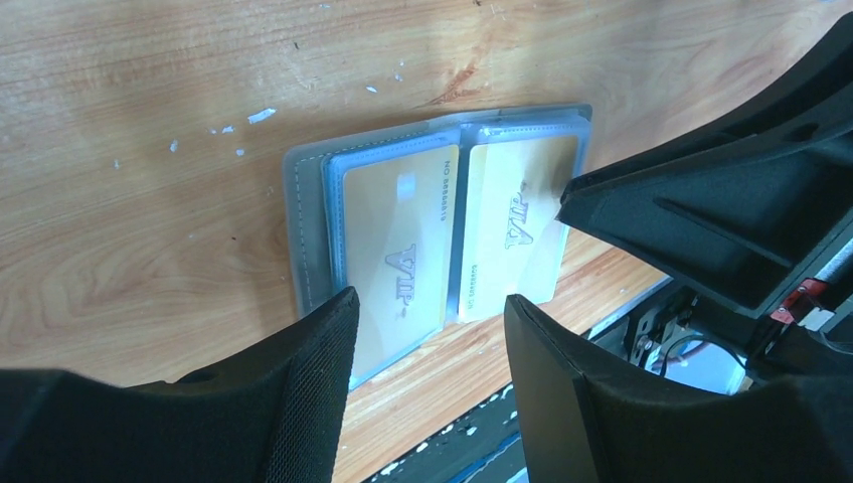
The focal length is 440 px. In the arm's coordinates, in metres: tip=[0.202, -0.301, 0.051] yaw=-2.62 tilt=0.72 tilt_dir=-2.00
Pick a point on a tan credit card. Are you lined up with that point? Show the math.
Tan credit card: at (519, 171)
Where the gripper would land if it went straight down: (400, 273)
Gap right in the picture ≈ 0.059 m
Gap up in the picture ≈ 0.029 m
Picture right, in the arm's axes = (cos(yaw), sin(yaw)) = (cos(-2.62), sin(-2.62)) = (-0.867, -0.498)
Picture up, in the arm's axes = (-sin(yaw), cos(yaw)) = (0.498, -0.867)
Move = gap right × picture right + gap up × picture up = 0.059 × (-0.867, -0.498) + 0.029 × (0.498, -0.867) = (-0.037, -0.055) m
Goal = tip + move = (0.202, -0.301) + (-0.037, -0.055) = (0.165, -0.356) m
Distance to move = √((-0.037)² + (-0.055)²) = 0.066 m
Lined up (within 0.02 m)? 0.066 ≥ 0.02, so no
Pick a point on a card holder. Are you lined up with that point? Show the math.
Card holder: at (421, 198)
Where the gripper would land if it went straight down: (400, 273)
Gap right in the picture ≈ 0.010 m
Gap up in the picture ≈ 0.027 m
Picture right, in the arm's axes = (cos(yaw), sin(yaw)) = (cos(-2.62), sin(-2.62)) = (-0.867, -0.498)
Picture up, in the arm's axes = (-sin(yaw), cos(yaw)) = (0.498, -0.867)
Move = gap right × picture right + gap up × picture up = 0.010 × (-0.867, -0.498) + 0.027 × (0.498, -0.867) = (0.005, -0.028) m
Goal = tip + move = (0.202, -0.301) + (0.005, -0.028) = (0.207, -0.329) m
Distance to move = √(0.005² + (-0.028)²) = 0.028 m
Lined up (within 0.02 m)? 0.028 ≥ 0.02, so no
